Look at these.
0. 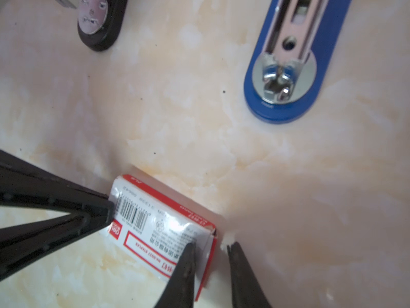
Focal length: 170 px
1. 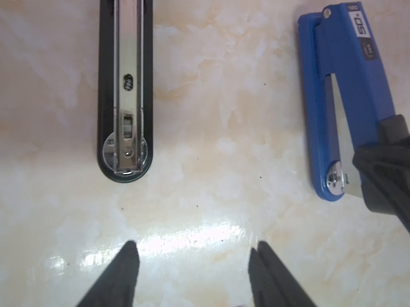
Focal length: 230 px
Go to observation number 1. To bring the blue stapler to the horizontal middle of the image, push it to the left.
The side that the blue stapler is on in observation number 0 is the right.
